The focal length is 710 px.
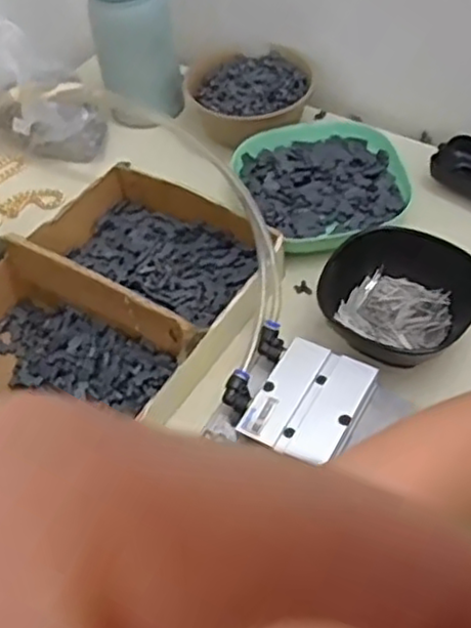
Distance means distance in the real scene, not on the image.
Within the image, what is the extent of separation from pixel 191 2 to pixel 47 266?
0.318 meters

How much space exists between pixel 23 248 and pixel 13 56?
0.719 feet

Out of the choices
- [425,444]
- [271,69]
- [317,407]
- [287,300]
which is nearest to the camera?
[425,444]

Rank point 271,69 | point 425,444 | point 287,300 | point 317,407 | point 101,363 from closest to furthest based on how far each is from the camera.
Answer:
point 425,444 < point 317,407 < point 101,363 < point 287,300 < point 271,69

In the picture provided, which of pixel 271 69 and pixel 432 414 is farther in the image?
pixel 271 69

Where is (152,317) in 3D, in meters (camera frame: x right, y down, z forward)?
(-0.054, 0.003, 0.470)

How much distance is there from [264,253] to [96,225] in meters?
0.167

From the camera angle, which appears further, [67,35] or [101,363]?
[67,35]

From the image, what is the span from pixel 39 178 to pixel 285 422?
0.349 meters

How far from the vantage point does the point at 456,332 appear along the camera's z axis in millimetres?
488

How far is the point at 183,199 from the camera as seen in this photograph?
575mm

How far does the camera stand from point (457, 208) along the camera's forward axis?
59.8 centimetres

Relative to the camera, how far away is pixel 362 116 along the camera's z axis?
27.11 inches

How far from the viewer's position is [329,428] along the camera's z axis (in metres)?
0.434

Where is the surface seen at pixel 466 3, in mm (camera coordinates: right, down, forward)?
(138, -183, 428)

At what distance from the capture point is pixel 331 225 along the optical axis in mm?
583

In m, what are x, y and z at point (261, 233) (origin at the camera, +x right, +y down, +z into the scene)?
(0.019, -0.056, 0.503)

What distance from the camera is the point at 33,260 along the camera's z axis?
0.510m

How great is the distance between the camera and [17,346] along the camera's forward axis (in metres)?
0.532

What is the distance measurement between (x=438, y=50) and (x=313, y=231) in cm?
16.3

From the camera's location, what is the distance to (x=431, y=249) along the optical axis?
50.3 cm

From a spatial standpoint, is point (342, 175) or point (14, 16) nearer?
point (342, 175)

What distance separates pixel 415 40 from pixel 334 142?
134 millimetres
